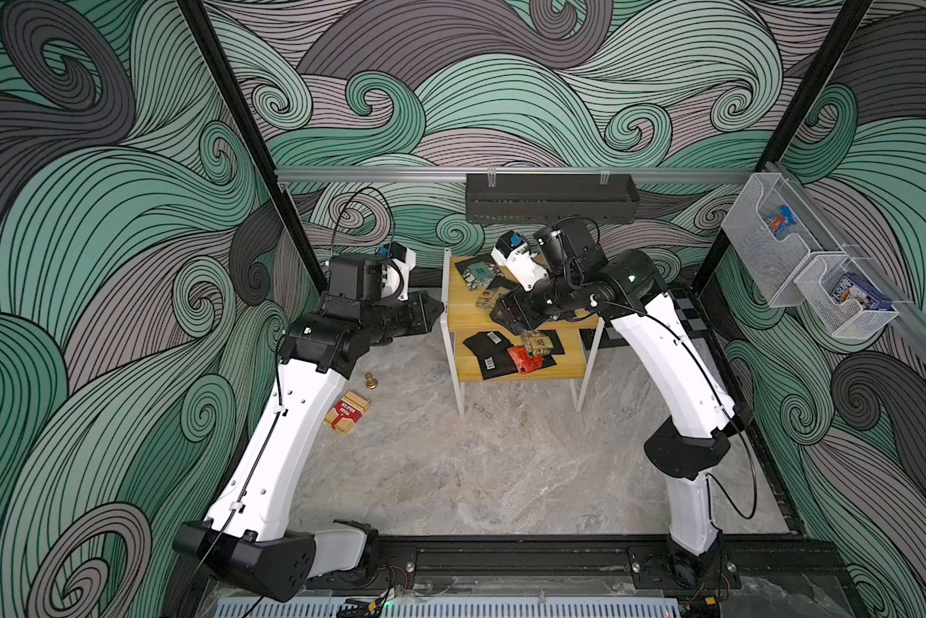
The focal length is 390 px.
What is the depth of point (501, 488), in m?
0.851
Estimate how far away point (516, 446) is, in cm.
91.2
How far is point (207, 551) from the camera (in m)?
0.360
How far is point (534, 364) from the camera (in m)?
0.854
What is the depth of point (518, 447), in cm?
91.0
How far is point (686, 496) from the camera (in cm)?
57.2
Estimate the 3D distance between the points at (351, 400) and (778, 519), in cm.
96.9
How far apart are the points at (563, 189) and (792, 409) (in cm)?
73.2
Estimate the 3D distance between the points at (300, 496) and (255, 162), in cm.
77.1
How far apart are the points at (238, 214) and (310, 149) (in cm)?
22.8
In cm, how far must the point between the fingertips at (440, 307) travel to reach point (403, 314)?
11.8
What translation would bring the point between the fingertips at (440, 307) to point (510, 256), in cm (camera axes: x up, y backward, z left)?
7.5, 10.6, -12.0
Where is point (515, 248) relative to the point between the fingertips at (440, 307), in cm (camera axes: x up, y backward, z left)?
8.6, 10.6, -12.8
